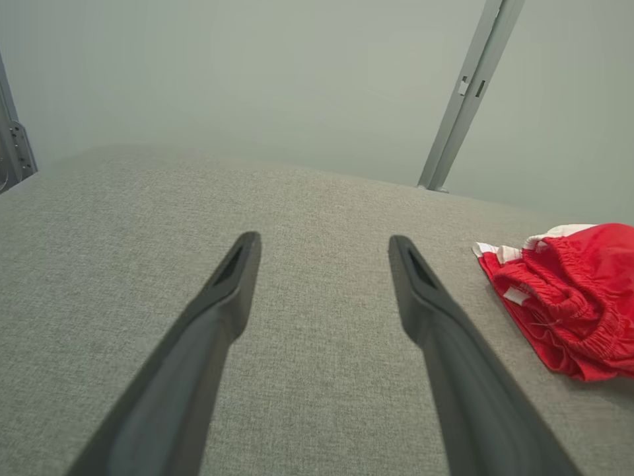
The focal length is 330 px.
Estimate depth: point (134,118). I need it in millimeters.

Approx. 592 millimeters

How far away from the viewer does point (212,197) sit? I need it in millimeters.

Approx. 320 millimeters

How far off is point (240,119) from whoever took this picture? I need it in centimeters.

Approx. 62.3 centimeters

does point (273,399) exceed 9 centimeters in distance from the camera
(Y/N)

Y

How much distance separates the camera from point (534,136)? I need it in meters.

Approx. 0.675 meters

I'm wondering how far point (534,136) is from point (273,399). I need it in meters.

Approx. 0.759 meters

